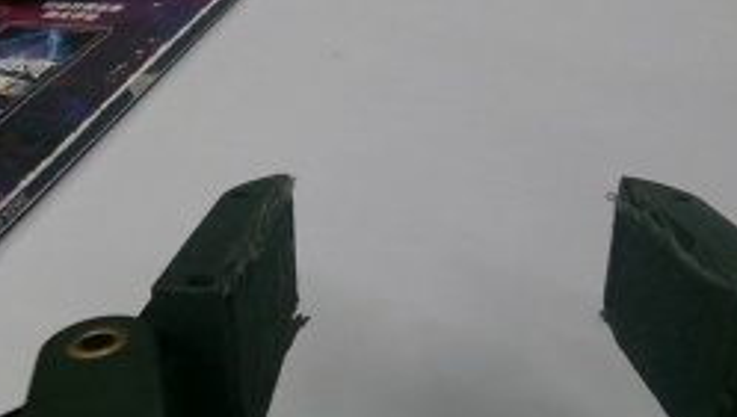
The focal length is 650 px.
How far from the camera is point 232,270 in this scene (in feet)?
0.249

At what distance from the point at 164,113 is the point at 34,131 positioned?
3.7 cm

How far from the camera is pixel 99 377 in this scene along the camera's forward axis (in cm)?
6.5

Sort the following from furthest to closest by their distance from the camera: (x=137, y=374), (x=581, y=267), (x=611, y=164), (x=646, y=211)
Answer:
(x=611, y=164) > (x=581, y=267) > (x=646, y=211) > (x=137, y=374)

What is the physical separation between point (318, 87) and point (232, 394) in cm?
15.2

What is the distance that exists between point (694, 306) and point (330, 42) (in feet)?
0.590

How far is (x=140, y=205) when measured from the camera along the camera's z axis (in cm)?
18.1

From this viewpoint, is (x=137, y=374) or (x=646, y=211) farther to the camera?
(x=646, y=211)

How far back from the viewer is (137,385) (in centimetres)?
6.3

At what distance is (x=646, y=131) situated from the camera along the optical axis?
193mm

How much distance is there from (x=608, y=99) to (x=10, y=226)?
0.181 metres

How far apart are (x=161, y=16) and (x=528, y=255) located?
0.526 ft

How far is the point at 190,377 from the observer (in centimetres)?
7.5

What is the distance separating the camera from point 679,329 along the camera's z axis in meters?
0.079

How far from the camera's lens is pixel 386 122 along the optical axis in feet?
0.656

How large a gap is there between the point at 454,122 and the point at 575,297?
0.070m

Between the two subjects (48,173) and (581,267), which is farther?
(48,173)

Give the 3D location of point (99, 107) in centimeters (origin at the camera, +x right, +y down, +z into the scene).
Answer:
(-8.2, -3.1, 20.2)

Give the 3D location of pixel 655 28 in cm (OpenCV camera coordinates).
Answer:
(10.7, -6.7, 23.2)

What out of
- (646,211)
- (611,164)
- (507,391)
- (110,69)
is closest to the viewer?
(646,211)

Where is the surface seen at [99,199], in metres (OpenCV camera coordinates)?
(-0.075, -0.003, 0.183)

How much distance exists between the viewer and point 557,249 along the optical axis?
0.163 metres
